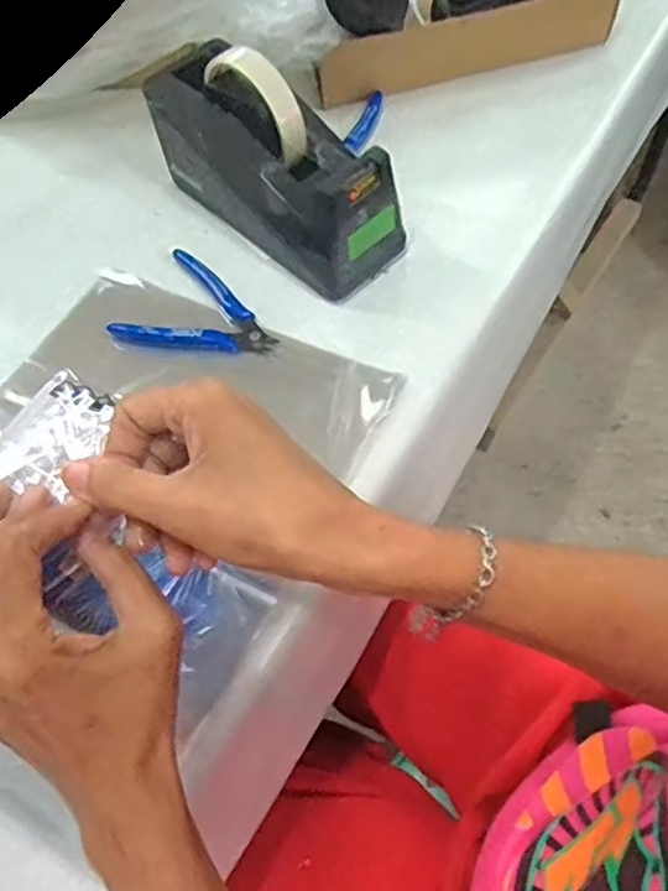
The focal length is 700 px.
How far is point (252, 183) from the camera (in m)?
0.476
